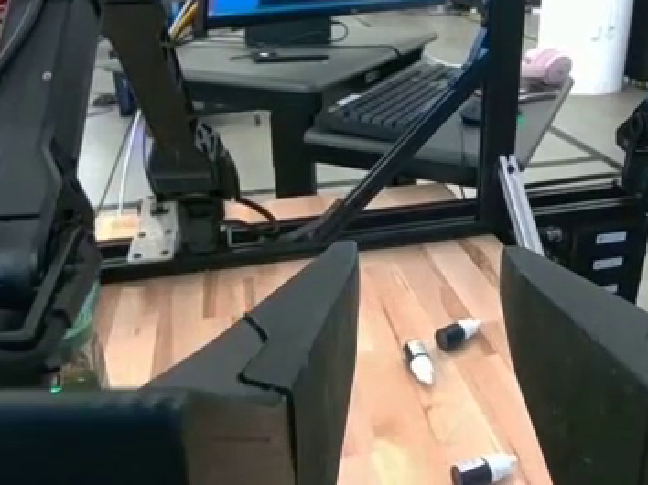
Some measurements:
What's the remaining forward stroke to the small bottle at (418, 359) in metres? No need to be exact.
0.33 meters.
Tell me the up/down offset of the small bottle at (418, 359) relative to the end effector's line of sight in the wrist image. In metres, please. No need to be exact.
0.28 meters down.
